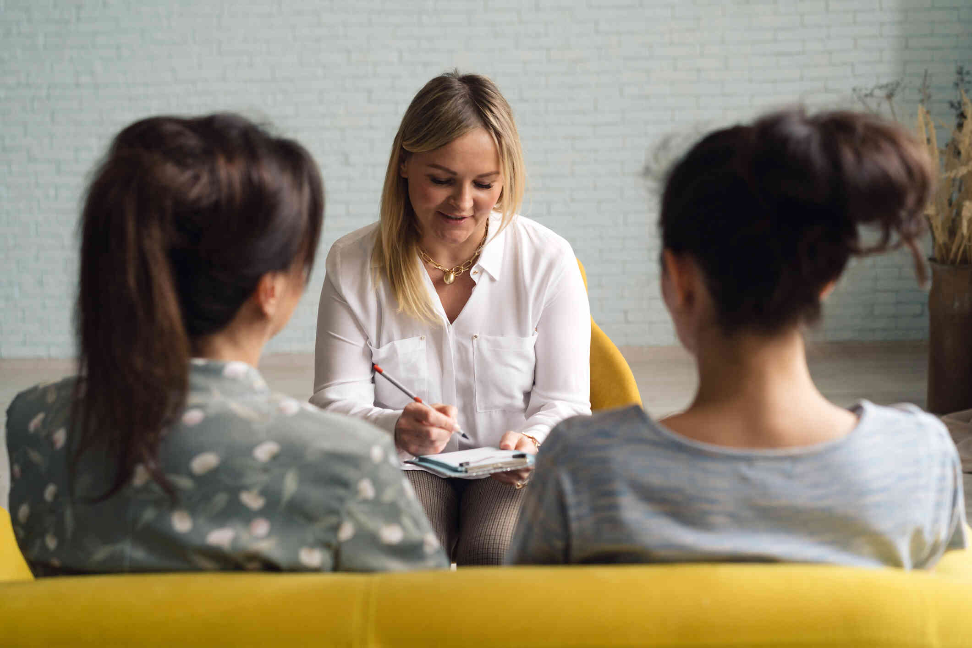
distance from camera to the pencil: 2.40 m
lens-to-clipboard distance: 2.22 m
the gold chain necklace range from camera: 2.52 m
depth reading for the blonde woman at (455, 313): 2.51 m
3D distance between the pencil at (408, 392) and the point at (824, 231): 1.00 m
distant one of the point at (438, 277), the point at (824, 231): The point at (438, 277)
the point at (365, 278) depth estimate: 2.48 m
